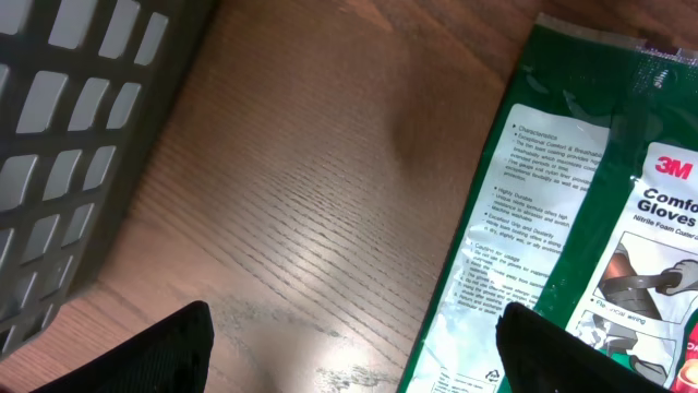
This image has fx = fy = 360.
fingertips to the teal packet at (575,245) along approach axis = 0.09 meters
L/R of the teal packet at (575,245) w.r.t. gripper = right
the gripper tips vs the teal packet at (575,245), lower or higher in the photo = lower
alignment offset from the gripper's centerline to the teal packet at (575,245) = 0.12 meters right, then 0.03 meters down
